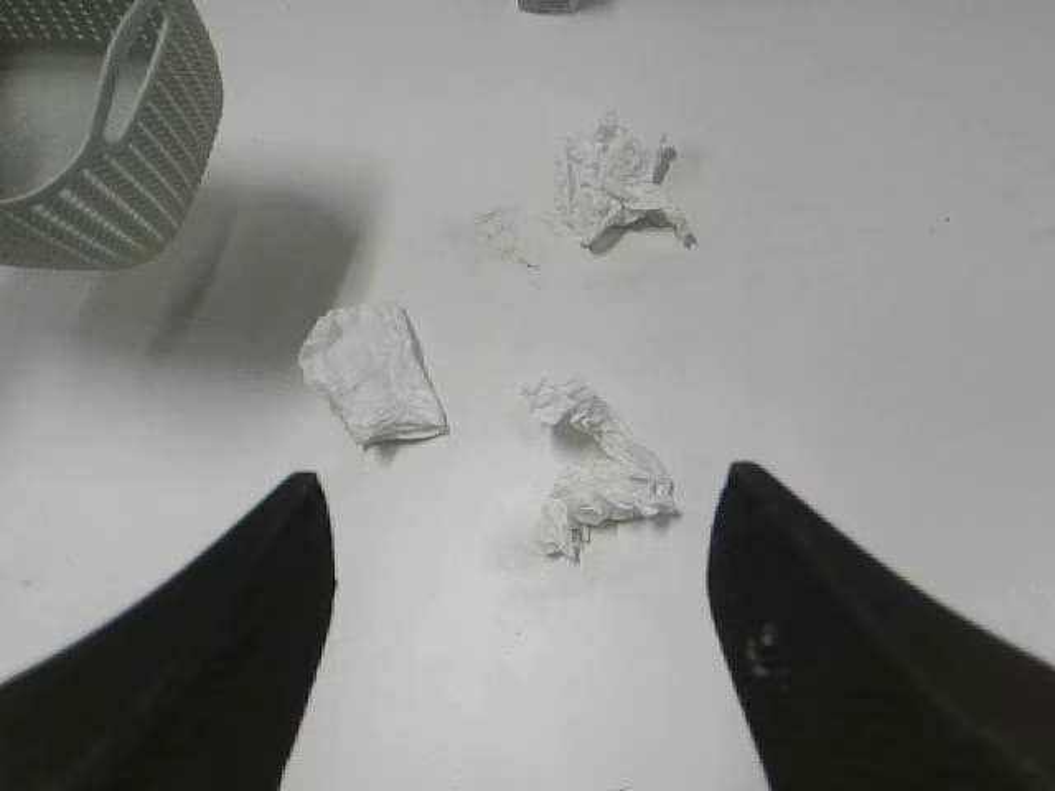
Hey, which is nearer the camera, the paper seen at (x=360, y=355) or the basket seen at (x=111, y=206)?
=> The basket
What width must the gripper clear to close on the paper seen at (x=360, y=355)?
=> About 5.1 centimetres
